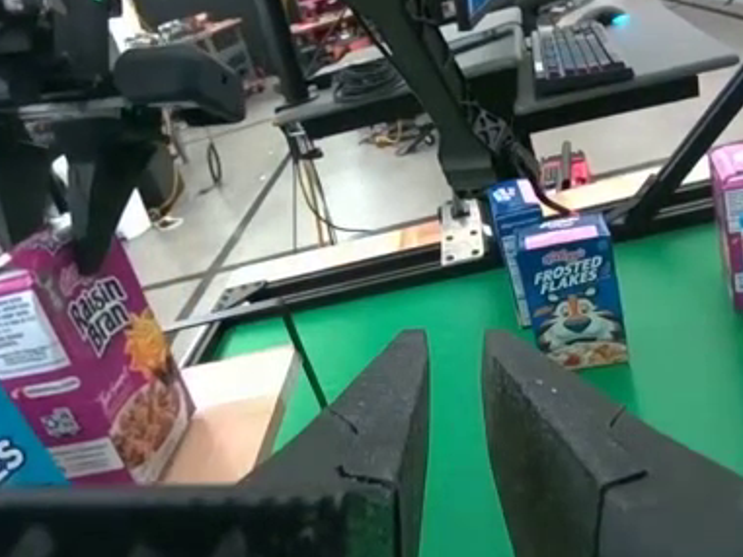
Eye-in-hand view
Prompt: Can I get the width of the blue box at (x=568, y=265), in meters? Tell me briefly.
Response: Approximately 0.070 m.

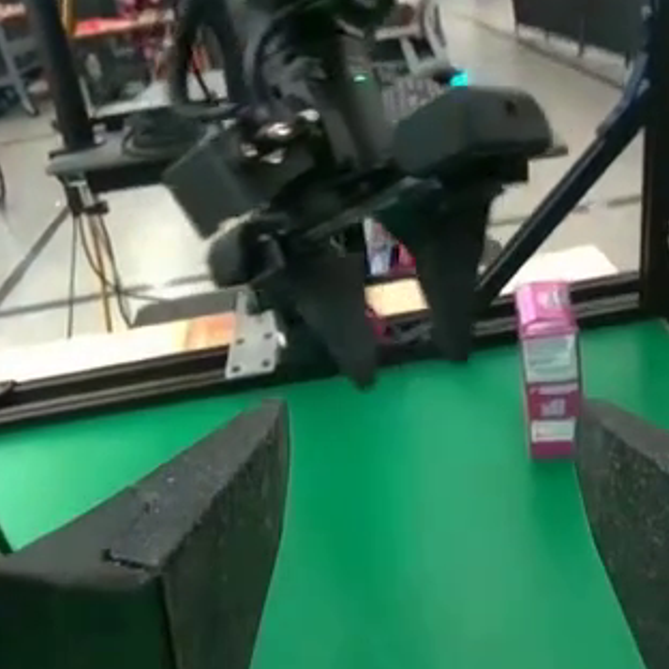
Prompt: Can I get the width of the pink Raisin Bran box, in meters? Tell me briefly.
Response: Approximately 0.040 m.

